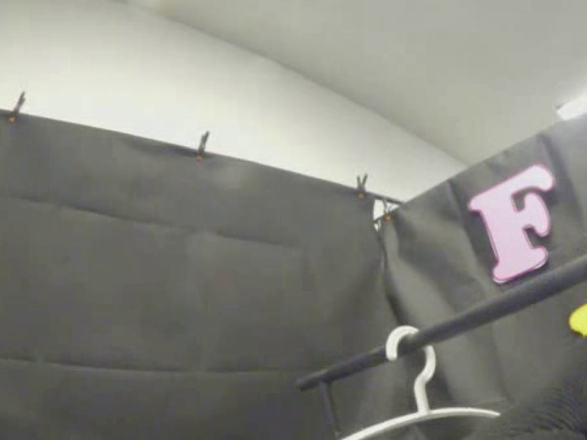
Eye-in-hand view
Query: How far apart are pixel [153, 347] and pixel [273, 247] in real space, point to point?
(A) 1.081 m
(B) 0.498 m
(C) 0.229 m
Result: (B)
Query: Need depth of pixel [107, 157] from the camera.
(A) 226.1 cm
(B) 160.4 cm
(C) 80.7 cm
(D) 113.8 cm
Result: (D)
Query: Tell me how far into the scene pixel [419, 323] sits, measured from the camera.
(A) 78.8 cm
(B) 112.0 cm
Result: (B)
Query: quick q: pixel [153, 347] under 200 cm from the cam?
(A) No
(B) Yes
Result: (B)
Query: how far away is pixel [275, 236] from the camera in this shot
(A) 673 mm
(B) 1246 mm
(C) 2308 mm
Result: (B)
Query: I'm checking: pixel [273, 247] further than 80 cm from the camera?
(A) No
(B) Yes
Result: (B)
